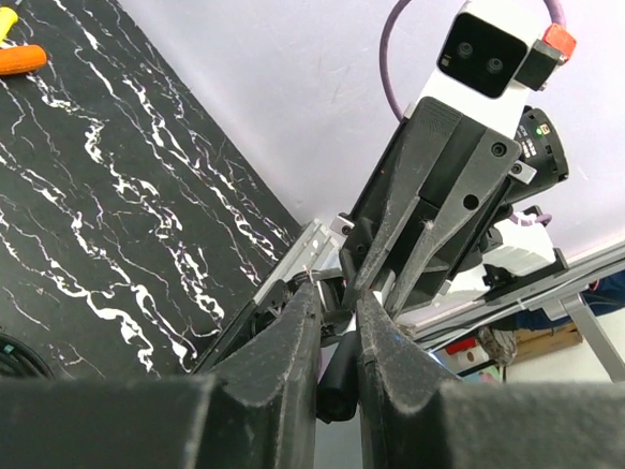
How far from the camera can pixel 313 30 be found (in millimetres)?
695

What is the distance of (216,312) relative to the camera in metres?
0.591

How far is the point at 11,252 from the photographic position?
446mm

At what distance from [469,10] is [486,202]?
0.098 m

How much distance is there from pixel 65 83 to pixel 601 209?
75.0 cm

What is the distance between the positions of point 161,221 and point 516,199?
430 millimetres

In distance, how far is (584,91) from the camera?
0.598 meters

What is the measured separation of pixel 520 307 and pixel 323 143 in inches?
16.40

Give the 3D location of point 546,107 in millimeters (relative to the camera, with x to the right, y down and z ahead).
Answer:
(325, -176, 623)

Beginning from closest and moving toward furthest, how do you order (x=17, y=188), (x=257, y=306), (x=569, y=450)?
(x=569, y=450) < (x=17, y=188) < (x=257, y=306)

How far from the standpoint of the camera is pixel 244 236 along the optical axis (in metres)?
0.699

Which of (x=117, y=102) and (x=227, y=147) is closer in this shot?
(x=117, y=102)

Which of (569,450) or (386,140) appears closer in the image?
(569,450)

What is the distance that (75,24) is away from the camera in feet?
2.124

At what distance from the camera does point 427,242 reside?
0.211 meters

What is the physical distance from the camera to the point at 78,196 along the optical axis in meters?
0.527

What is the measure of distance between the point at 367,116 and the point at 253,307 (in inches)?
13.39

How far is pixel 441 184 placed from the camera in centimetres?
23.5

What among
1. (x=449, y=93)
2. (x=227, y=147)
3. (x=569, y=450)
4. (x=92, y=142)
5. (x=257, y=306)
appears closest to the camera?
(x=569, y=450)

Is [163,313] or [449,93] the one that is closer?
[449,93]

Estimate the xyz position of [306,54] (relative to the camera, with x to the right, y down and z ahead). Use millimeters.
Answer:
(-9, -276, 714)

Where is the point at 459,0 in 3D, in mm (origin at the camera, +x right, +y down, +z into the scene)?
(196, -312, 606)

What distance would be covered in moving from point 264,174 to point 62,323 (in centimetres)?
44.0
